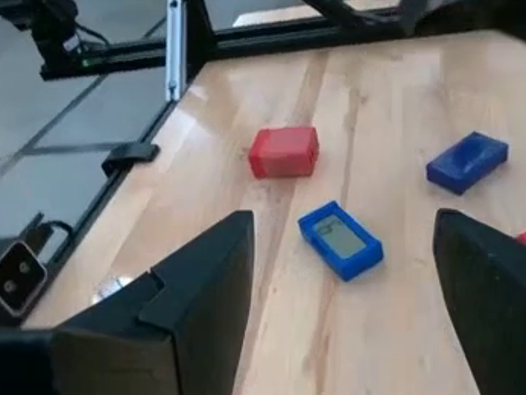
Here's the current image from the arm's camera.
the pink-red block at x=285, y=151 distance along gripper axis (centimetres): 31.2
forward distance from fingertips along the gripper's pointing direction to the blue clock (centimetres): 21.2
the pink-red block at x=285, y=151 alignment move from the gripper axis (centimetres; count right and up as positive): (-2.0, -10.3)
